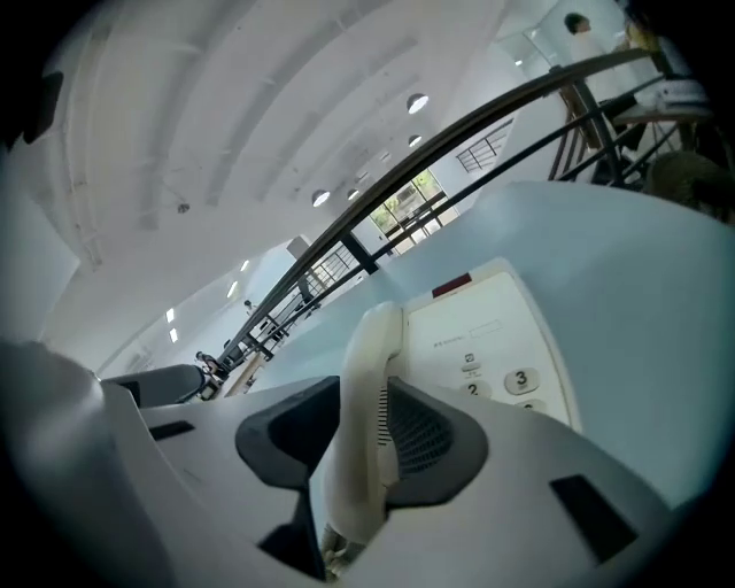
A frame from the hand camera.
### Which would the camera see as farther away: the spot at (x=288, y=277) or the spot at (x=280, y=167)?
the spot at (x=280, y=167)

### Which has the larger depth value, the spot at (x=391, y=134) or the spot at (x=269, y=175)?
the spot at (x=391, y=134)

### what depth is the spot at (x=215, y=260) at
Report lengths in m.
~2.85 metres

### In this picture, how far from the camera is the spot at (x=351, y=132)? Report lengths in m.
~3.85 metres

### Estimate depth: the spot at (x=206, y=258). Report lengths in m.
~2.66 metres

